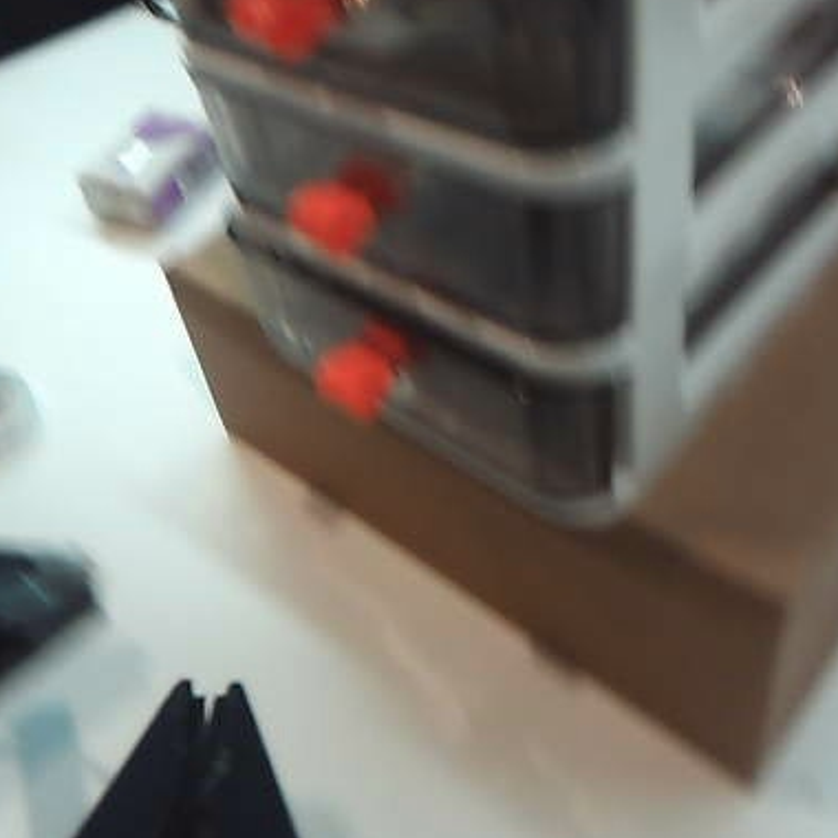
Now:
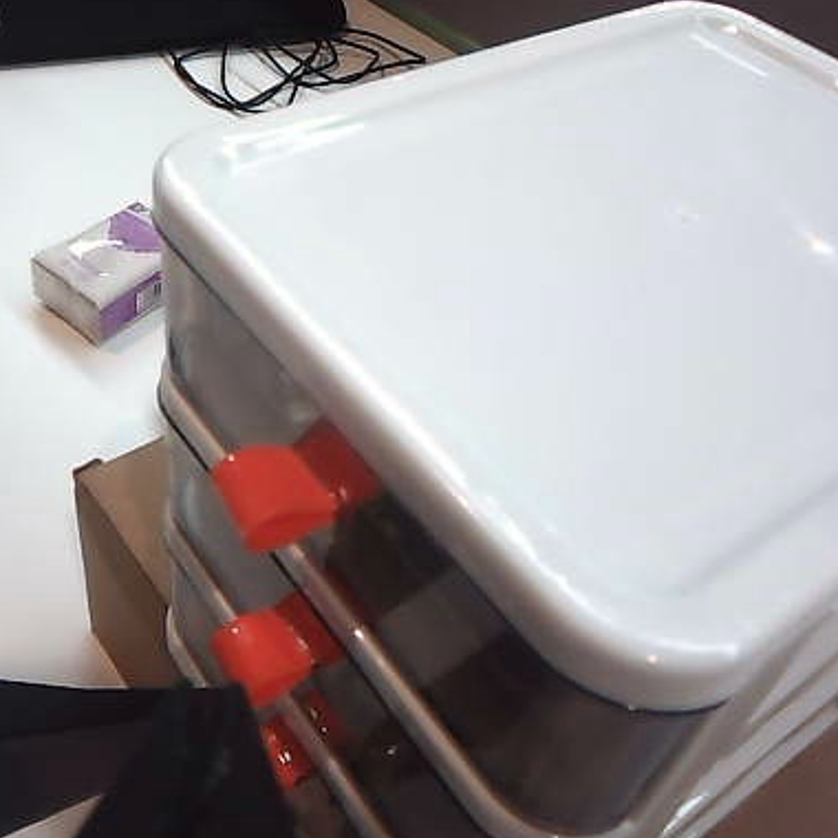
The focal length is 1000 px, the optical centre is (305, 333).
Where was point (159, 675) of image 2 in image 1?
[291, 412]
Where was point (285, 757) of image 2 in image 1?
[392, 336]
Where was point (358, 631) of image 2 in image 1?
[393, 128]
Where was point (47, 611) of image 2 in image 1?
[186, 430]
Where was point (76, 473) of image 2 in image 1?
[167, 274]
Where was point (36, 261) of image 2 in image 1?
[84, 182]
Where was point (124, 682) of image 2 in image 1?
[269, 457]
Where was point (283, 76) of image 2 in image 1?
out of view
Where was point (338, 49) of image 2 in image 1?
out of view
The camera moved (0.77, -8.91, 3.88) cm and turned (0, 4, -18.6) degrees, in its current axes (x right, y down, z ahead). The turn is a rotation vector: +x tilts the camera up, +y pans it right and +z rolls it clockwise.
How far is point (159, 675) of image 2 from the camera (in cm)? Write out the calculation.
In image 1: (291, 412)
Lens distortion: small
With the camera's turn undone = (291, 412) rotated by (0, -4, 18.6) degrees = (198, 392)
Shift in y = 392 − 675 = -283 px
Pixels from centre = 392 − 333 = 59 px
Depth = (focal length × move down − pixels from centre × move ahead) ÷ shift = (1000 × (-8.91) − 59 × 3.88) ÷ (-283) = (-8910 − 228.92) ÷ (-283) = -9138.92 ÷ (-283) = 32.3 cm
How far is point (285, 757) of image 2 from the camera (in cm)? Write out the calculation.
In image 1: (392, 336)
Lens distortion: small
With the camera's turn undone = (392, 336) rotated by (0, -4, 18.6) degrees = (318, 352)
Shift in y = 352 − 757 = -405 px
Pixels from centre = 352 − 333 = 19 px
Depth = (focal length × move down − pixels from centre × move ahead) ÷ shift = (1000 × (-8.91) − 19 × 3.88) ÷ (-405) = (-8910 − 73.72) ÷ (-405) = -8983.72 ÷ (-405) = 22.2 cm
